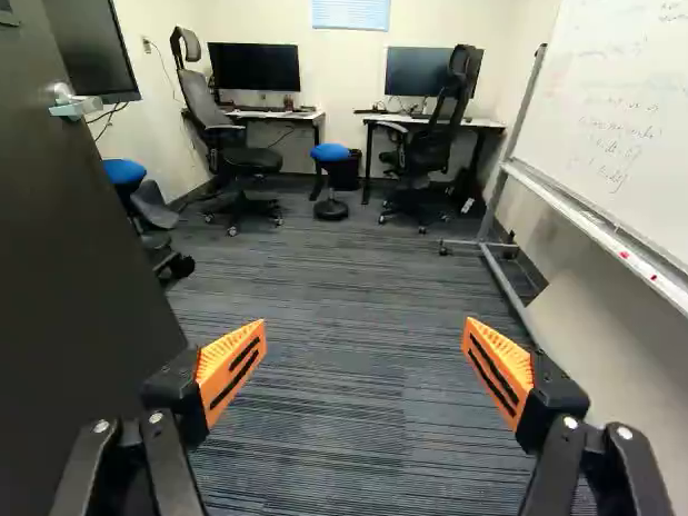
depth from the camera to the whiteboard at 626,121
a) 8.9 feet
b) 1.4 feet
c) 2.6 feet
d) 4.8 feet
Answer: c
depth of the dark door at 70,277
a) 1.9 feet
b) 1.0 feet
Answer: a
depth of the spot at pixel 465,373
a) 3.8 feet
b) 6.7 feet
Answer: a
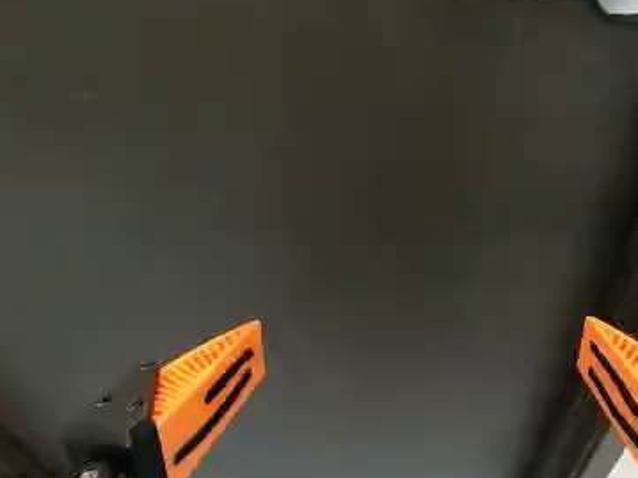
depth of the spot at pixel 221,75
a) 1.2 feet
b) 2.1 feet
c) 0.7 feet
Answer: a
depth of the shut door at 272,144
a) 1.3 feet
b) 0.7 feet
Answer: a
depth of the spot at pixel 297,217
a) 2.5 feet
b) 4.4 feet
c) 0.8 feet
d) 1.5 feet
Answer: d
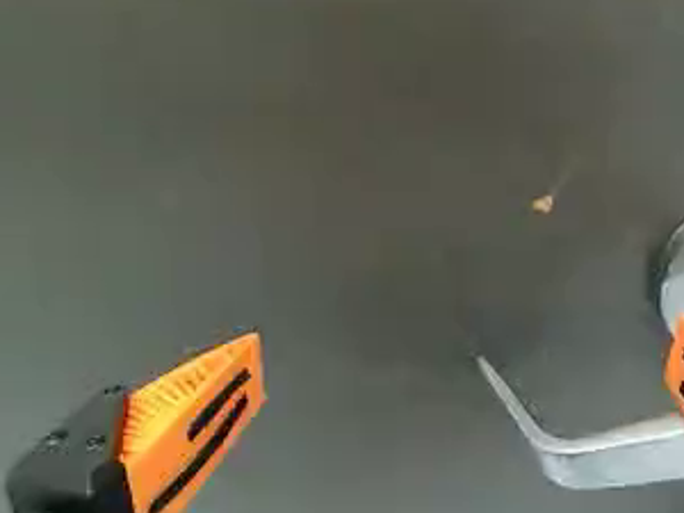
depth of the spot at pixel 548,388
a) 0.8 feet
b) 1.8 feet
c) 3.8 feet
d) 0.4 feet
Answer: a
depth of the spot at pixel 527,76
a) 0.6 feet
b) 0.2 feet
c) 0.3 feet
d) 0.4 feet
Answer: a
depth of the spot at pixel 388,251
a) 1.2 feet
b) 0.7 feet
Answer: b
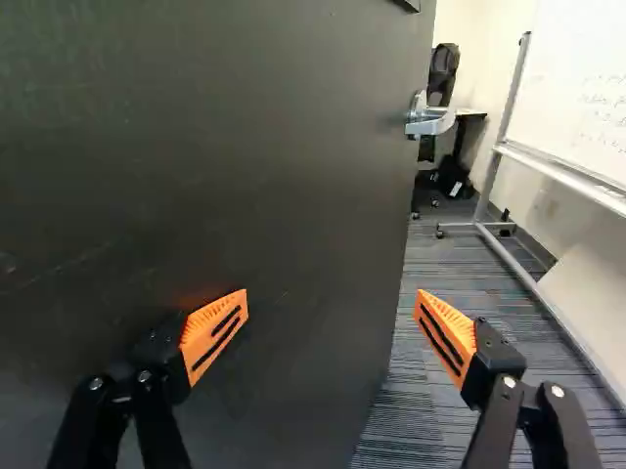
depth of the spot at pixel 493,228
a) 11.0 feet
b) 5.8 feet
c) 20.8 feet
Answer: b
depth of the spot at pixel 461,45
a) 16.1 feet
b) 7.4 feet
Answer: b
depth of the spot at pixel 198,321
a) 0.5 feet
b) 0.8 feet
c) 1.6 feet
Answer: a
